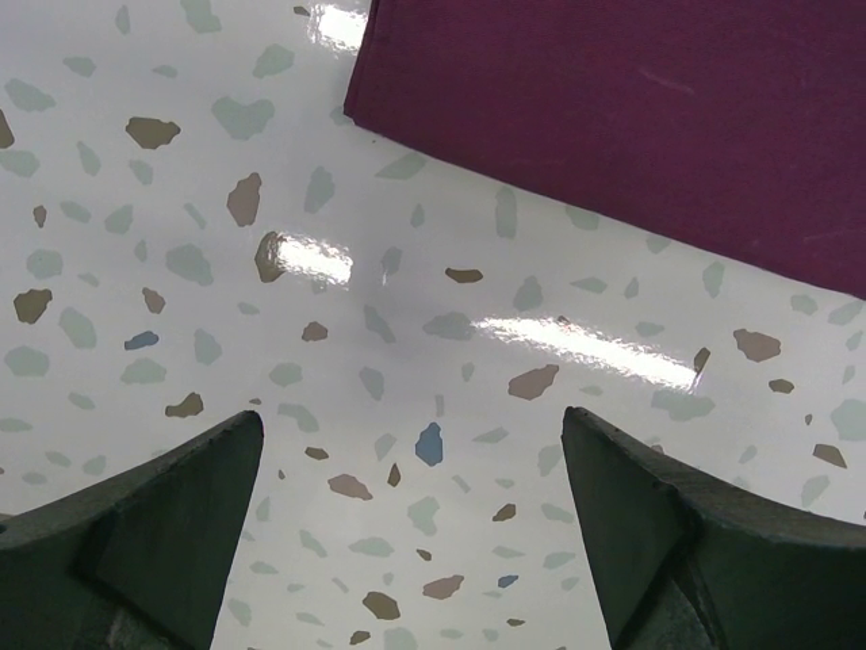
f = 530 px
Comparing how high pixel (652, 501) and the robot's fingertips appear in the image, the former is lower.
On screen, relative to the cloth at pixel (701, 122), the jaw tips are lower.
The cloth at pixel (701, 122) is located 13.9 cm from the end effector's fingertips.
